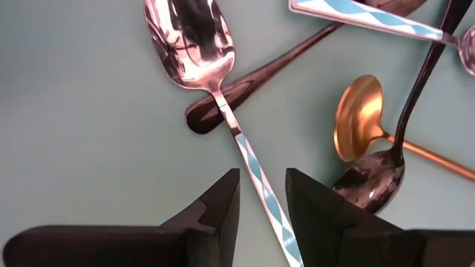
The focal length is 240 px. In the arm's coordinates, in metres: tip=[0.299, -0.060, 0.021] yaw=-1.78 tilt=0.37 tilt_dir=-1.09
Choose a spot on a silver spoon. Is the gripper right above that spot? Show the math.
Silver spoon: pixel (194, 41)
Spot straight below the gripper: (235, 157)
Error right in the picture ~ -0.026 m
Error up in the picture ~ 0.067 m
Picture right, in the arm's axes = (cos(yaw), sin(yaw)) = (cos(-1.78), sin(-1.78)) = (-0.208, -0.978)
Picture up, in the arm's axes = (-sin(yaw), cos(yaw)) = (0.978, -0.208)
Move = error right * picture right + error up * picture up = -0.026 * (-0.208, -0.978) + 0.067 * (0.978, -0.208) = (0.071, 0.011) m
New position = tip + move = (0.299, -0.060) + (0.071, 0.011) = (0.370, -0.049) m
Distance to move = sqrt(0.071**2 + 0.011**2) = 0.072 m
Lined up (within 0.02 m)? 0.072 >= 0.02, so no
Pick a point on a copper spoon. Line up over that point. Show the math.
Copper spoon: pixel (358, 118)
Spot straight below the gripper: (235, 157)
Error right in the picture ~ 0.071 m
Error up in the picture ~ 0.025 m
Picture right, in the arm's axes = (cos(yaw), sin(yaw)) = (cos(-1.78), sin(-1.78)) = (-0.208, -0.978)
Picture up, in the arm's axes = (-sin(yaw), cos(yaw)) = (0.978, -0.208)
Move = error right * picture right + error up * picture up = 0.071 * (-0.208, -0.978) + 0.025 * (0.978, -0.208) = (0.010, -0.075) m
New position = tip + move = (0.299, -0.060) + (0.010, -0.075) = (0.309, -0.135) m
Distance to move = sqrt(0.010**2 + (-0.075)**2) = 0.076 m
Already lined up (within 0.02 m)? 0.076 >= 0.02, so no
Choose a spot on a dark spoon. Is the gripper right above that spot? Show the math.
Dark spoon: pixel (259, 78)
Spot straight below the gripper: (235, 157)
Error right in the picture ~ 0.014 m
Error up in the picture ~ 0.050 m
Picture right, in the arm's axes = (cos(yaw), sin(yaw)) = (cos(-1.78), sin(-1.78)) = (-0.208, -0.978)
Picture up, in the arm's axes = (-sin(yaw), cos(yaw)) = (0.978, -0.208)
Move = error right * picture right + error up * picture up = 0.014 * (-0.208, -0.978) + 0.050 * (0.978, -0.208) = (0.046, -0.024) m
New position = tip + move = (0.299, -0.060) + (0.046, -0.024) = (0.345, -0.084) m
Distance to move = sqrt(0.046**2 + (-0.024)**2) = 0.052 m
Lined up (within 0.02 m)? 0.052 >= 0.02, so no
